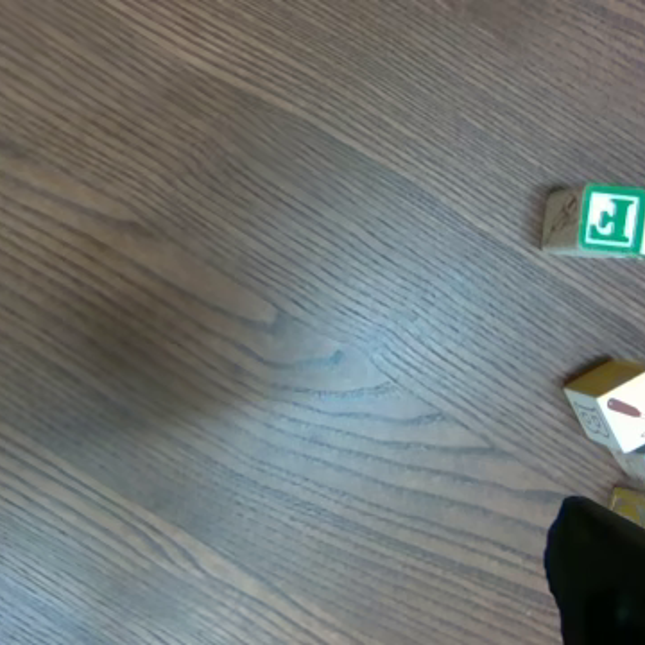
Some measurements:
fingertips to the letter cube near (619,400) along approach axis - 0.156 m
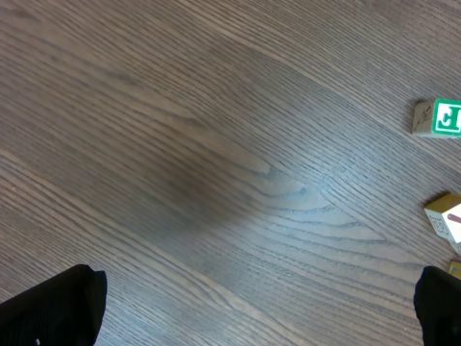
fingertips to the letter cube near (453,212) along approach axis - 0.157 m
